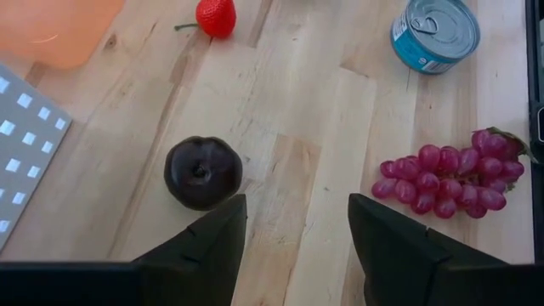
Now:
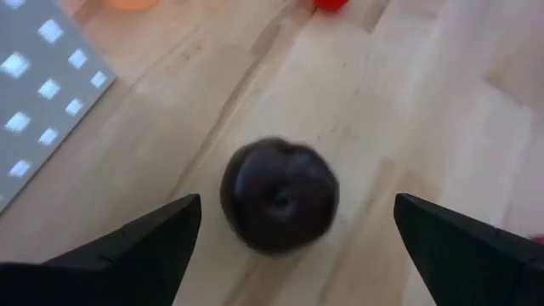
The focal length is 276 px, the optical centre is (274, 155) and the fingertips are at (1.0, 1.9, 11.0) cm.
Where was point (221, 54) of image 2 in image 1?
[148, 86]
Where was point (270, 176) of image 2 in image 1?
[191, 160]
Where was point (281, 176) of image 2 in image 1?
[198, 158]
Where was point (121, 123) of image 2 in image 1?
[85, 151]
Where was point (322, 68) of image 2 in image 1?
[224, 80]
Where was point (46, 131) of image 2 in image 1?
[31, 168]
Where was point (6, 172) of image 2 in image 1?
[9, 202]
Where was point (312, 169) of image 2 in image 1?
[217, 149]
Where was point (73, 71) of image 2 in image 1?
[42, 122]
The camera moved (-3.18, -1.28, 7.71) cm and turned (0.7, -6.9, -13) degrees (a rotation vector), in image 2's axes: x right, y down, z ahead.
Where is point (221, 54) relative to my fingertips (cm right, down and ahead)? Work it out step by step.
In image 1: (148, 86)
Lens distortion: small
With the camera's turn undone = (148, 86) rotated by (-0.7, 6.9, 13) degrees = (203, 71)
Parallax in x = 203 - 221 = -18 px
Pixels from centre = 203 - 274 = -71 px
Depth = (focal length * move right - pixels from centre * move ahead) / parallax = (276 * (-3.18) - (-71) * 7.71) / (-18) = (-877.68 - (-547.41)) / (-18) = -330.27 / (-18) = 18.3 cm
Right of the camera = (x - centre x) * depth / focal length = (221 - 274) * 18.3 / 276 = -3.5 cm
Down from the camera = (y - centre y) * depth / focal length = (54 - 155) * 18.3 / 276 = -6.7 cm
From the fingertips = (right, down, depth) - fingertips = (-3.5, -6.7, 18.3) - (1.0, 1.9, 11.0) = (-4.5, -8.6, 7.3) cm
Between the fingers? no
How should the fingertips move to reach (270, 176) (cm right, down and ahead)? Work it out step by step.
In image 1: (191, 160)
Lens distortion: small
With the camera's turn undone = (191, 160) rotated by (-0.7, 6.9, 13) degrees = (226, 149)
Parallax in x = 226 - 270 = -44 px
Pixels from centre = 226 - 274 = -48 px
Depth = (focal length * move right - pixels from centre * move ahead) / parallax = (276 * (-3.18) - (-48) * 7.71) / (-44) = (-877.68 - (-370.08)) / (-44) = -507.6 / (-44) = 11.5 cm
Right of the camera = (x - centre x) * depth / focal length = (270 - 274) * 11.5 / 276 = -0.2 cm
Down from the camera = (y - centre y) * depth / focal length = (176 - 155) * 11.5 / 276 = 0.9 cm
From the fingertips = (right, down, depth) - fingertips = (-0.2, 0.9, 11.5) - (1.0, 1.9, 11.0) = (-1.2, -1.0, 0.5) cm
Between the fingers? maybe
